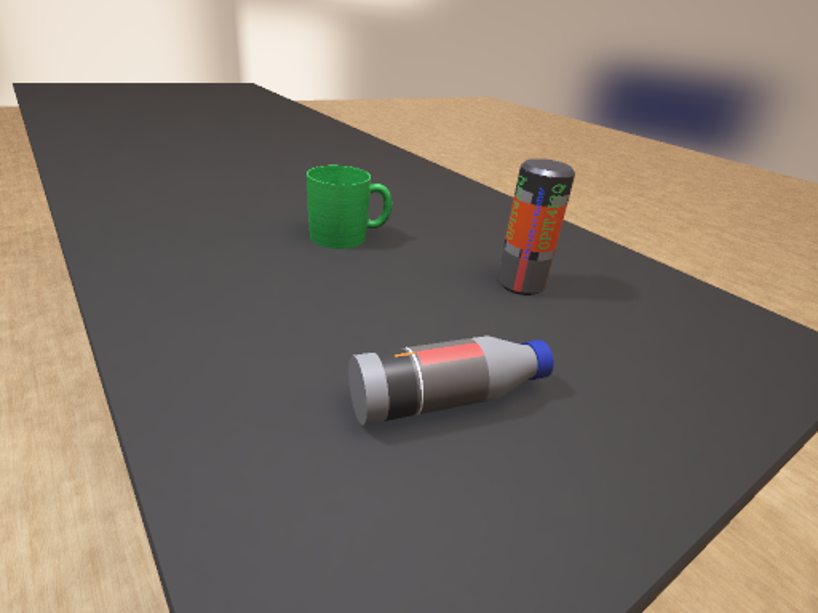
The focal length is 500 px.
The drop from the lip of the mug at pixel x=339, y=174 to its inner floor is 0.075 m.
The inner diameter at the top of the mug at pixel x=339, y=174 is 0.071 m.
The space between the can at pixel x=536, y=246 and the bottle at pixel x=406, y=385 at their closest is 0.131 m.
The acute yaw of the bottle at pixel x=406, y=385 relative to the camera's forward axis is 67 deg.
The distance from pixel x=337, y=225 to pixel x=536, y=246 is 0.225 m.
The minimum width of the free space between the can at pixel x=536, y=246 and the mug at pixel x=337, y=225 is 0.151 m.
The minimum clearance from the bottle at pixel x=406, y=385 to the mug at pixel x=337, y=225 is 0.249 m.
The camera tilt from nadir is 59 deg.
